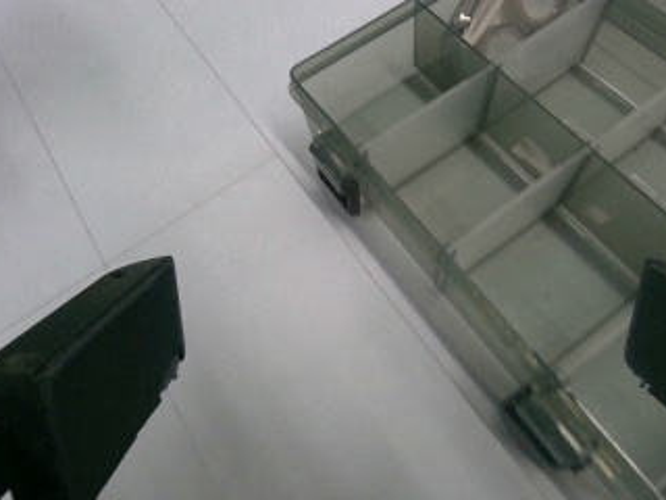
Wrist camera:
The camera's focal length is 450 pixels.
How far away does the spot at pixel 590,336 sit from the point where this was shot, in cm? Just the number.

16.3

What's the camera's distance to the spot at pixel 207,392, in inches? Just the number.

7.1

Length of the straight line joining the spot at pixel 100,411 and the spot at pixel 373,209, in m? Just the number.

0.140

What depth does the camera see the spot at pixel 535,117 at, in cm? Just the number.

16.5

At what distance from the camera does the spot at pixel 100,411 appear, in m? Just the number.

0.067

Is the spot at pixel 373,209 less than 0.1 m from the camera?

no

